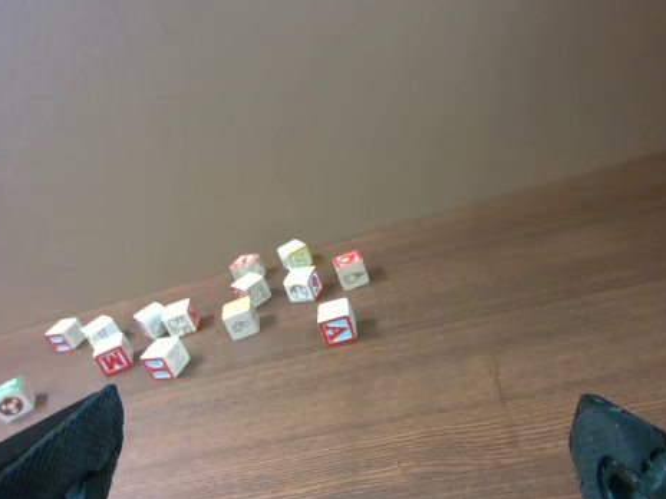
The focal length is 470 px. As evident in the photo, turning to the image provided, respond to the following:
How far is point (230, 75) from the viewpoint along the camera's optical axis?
1.816ft

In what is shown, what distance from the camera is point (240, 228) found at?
642 mm

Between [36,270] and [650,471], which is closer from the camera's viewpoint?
[650,471]

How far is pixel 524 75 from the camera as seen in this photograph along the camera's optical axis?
541mm

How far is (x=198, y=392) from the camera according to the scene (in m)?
0.44

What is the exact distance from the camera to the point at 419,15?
0.52 meters

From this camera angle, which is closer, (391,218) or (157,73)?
(157,73)

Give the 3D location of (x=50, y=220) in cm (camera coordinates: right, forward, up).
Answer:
(-38.6, 64.5, 4.0)

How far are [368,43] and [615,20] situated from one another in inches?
11.06

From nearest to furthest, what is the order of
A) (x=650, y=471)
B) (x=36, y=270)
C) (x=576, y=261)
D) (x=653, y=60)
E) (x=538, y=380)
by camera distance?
(x=650, y=471) → (x=538, y=380) → (x=576, y=261) → (x=653, y=60) → (x=36, y=270)

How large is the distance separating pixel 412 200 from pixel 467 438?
36.8 centimetres

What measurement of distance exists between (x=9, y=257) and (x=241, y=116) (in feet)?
1.32

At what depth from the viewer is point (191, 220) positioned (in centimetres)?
63.8

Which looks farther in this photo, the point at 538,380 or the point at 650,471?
the point at 538,380

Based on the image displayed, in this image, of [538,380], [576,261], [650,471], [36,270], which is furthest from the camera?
[36,270]

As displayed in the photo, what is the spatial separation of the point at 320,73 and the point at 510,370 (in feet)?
1.29

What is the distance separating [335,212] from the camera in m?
0.63

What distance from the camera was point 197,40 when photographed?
0.54 meters

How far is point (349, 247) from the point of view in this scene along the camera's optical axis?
0.61 meters

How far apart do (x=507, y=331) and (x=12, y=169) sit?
63.4cm

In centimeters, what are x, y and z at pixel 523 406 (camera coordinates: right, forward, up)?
(12.7, 30.7, -10.5)

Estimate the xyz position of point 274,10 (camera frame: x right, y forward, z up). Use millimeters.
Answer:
(-65, 521, 269)

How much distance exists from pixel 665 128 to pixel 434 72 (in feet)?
0.99
